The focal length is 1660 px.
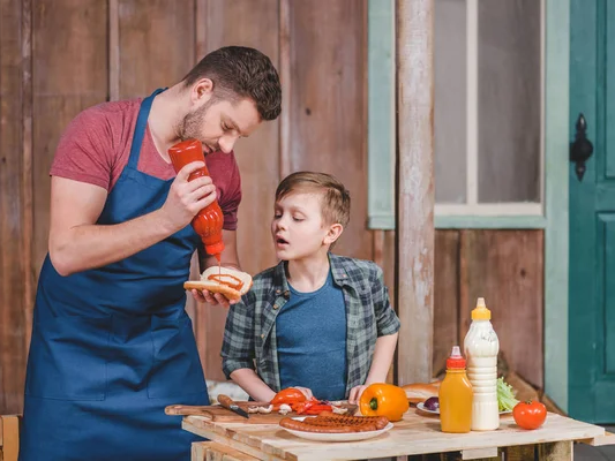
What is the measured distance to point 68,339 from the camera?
188 inches

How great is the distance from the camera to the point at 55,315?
189 inches

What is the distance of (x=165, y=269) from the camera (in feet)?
16.1

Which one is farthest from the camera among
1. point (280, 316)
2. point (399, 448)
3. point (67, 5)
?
point (67, 5)

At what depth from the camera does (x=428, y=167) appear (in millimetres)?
5577

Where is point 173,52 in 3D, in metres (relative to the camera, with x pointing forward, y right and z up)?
(8.76, -0.71, 0.94)

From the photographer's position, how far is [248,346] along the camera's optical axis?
5480 mm

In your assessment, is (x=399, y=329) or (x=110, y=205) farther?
(x=399, y=329)

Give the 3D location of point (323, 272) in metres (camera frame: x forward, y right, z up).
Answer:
(5.56, 0.05, -0.14)

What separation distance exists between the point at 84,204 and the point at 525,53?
5187mm

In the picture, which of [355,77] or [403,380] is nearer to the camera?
[403,380]

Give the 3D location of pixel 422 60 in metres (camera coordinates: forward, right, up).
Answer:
(5.55, 0.39, 0.57)

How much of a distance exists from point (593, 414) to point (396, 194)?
4.09 meters

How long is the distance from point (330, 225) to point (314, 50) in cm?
347

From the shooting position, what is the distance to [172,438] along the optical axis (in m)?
4.96

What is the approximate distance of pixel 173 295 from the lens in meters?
4.99

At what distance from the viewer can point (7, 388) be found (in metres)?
8.92

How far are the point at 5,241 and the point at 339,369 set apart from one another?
12.7 ft

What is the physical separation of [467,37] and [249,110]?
189 inches

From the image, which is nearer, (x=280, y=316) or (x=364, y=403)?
(x=364, y=403)

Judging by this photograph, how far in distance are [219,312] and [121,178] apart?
13.7ft

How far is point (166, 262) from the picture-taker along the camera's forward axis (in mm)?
4910

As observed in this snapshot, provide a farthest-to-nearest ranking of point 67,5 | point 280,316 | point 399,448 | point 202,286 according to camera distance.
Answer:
point 67,5
point 280,316
point 202,286
point 399,448
